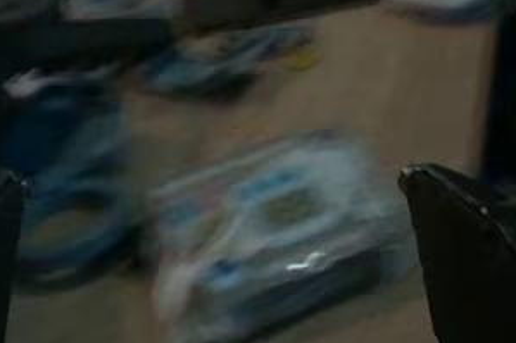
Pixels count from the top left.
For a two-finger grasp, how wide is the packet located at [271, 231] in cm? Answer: about 7.1 cm
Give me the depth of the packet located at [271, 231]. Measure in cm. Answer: about 28.0 cm
